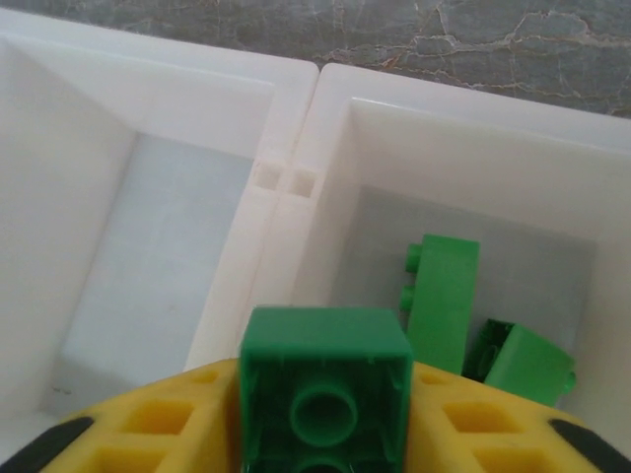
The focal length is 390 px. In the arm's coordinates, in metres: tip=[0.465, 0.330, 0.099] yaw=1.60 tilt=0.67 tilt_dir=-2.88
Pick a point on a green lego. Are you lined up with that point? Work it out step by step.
Green lego: pixel (325, 374)
Where the gripper would land if lowered straight down: (321, 378)
Gap right in the picture ≈ 0.006 m
Gap up in the picture ≈ 0.005 m
Picture right, in the arm's axes = (cos(yaw), sin(yaw)) = (cos(1.60), sin(1.60)) = (-0.029, 1.000)
Picture up, in the arm's axes = (-sin(yaw), cos(yaw)) = (-1.000, -0.029)
Move = gap right × picture right + gap up × picture up = 0.006 × (-0.029, 1.000) + 0.005 × (-1.000, -0.029) = (-0.005, 0.006) m
New position = tip + move = (0.465, 0.330) + (-0.005, 0.006) = (0.460, 0.336) m
Length of the move = √((-0.005)² + 0.006²) = 0.008 m
Lined up (within 0.02 m)? 0.008 < 0.02, so yes
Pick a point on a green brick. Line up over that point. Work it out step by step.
Green brick: pixel (514, 360)
Where the gripper would land if lowered straight down: (321, 378)
Gap right in the picture ≈ 0.057 m
Gap up in the picture ≈ -0.001 m
Picture right, in the arm's axes = (cos(yaw), sin(yaw)) = (cos(1.60), sin(1.60)) = (-0.029, 1.000)
Picture up, in the arm's axes = (-sin(yaw), cos(yaw)) = (-1.000, -0.029)
Move = gap right × picture right + gap up × picture up = 0.057 × (-0.029, 1.000) + (-0.001) × (-1.000, -0.029) = (-0.001, 0.057) m
New position = tip + move = (0.465, 0.330) + (-0.001, 0.057) = (0.464, 0.387) m
Length of the move = √((-0.001)² + 0.057²) = 0.057 m
Lined up before the move (within 0.02 m)? 0.057 ≥ 0.02, so no
